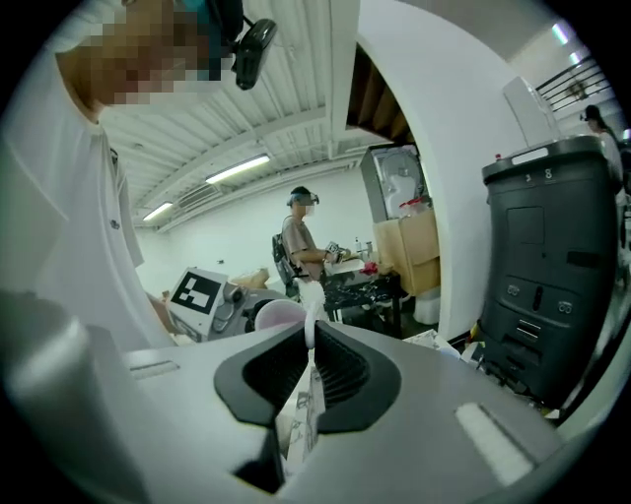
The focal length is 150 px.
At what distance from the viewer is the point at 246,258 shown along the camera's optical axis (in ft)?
11.035

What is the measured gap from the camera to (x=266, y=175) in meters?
3.124

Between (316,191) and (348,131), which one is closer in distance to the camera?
(348,131)

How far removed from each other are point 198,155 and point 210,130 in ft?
1.925

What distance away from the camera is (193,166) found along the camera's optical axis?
1826 millimetres

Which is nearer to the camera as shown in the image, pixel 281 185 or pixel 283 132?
pixel 283 132

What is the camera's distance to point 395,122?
4.774 feet

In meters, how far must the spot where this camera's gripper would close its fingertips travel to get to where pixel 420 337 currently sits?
0.503

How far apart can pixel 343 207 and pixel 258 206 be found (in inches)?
74.99

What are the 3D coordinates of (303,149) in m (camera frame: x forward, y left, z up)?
(2.397, 0.210, 1.857)

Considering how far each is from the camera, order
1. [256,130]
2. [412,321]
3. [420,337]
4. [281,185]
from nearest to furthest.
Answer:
1. [420,337]
2. [412,321]
3. [256,130]
4. [281,185]

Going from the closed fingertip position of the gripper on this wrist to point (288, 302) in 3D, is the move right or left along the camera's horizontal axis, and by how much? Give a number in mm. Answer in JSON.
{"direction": "left", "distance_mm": 32}

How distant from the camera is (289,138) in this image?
81.11 inches

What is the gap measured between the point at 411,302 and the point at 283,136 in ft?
9.331

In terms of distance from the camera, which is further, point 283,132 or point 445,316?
point 283,132

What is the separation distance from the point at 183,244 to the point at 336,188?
4.476 m

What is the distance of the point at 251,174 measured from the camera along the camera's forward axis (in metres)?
2.935

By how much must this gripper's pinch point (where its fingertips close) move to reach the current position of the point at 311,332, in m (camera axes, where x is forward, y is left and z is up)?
(-0.008, -0.004, -0.005)

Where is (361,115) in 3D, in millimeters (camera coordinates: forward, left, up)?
(1551, -629, 1833)

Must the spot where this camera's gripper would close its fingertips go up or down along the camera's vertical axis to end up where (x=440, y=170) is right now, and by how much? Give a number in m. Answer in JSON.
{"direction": "up", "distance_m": 0.439}

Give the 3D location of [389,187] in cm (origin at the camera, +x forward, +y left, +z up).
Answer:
(133.6, -75.3, 63.8)

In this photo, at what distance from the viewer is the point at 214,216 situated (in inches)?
132.17

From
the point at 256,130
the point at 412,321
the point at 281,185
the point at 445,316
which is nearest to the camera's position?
the point at 445,316

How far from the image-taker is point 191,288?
16.0cm

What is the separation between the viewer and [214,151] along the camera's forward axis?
5.768 ft

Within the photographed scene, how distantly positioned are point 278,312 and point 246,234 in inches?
137.83

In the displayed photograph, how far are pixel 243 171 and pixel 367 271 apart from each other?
3.086 metres
